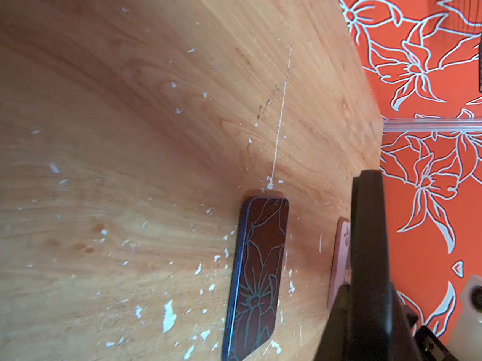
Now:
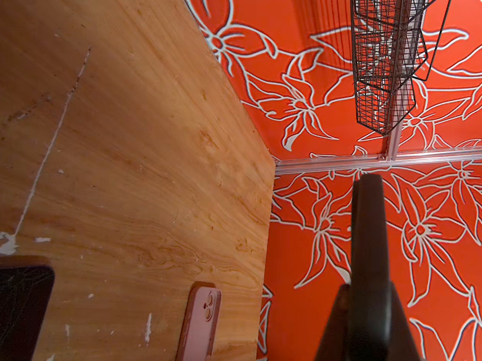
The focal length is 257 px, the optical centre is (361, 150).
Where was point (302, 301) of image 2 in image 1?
[403, 244]
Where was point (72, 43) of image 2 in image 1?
[284, 44]
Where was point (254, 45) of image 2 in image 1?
[382, 15]
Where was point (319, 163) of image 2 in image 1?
[422, 124]
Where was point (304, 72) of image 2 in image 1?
[424, 38]
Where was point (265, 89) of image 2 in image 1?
[384, 55]
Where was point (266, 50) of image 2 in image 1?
[392, 18]
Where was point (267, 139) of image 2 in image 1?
[378, 100]
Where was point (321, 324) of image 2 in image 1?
[420, 266]
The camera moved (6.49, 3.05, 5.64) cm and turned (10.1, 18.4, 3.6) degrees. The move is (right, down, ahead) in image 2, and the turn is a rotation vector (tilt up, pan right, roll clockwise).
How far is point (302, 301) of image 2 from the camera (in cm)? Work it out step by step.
Same point in image 1: (403, 244)
Lens distortion: small, but non-square pixels can throw off triangulation
Estimated depth ≈ 71.1 cm
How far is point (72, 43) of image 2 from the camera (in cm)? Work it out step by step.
Same point in image 1: (284, 44)
Lens distortion: small, but non-square pixels can throw off triangulation
Estimated depth ≈ 23.7 cm
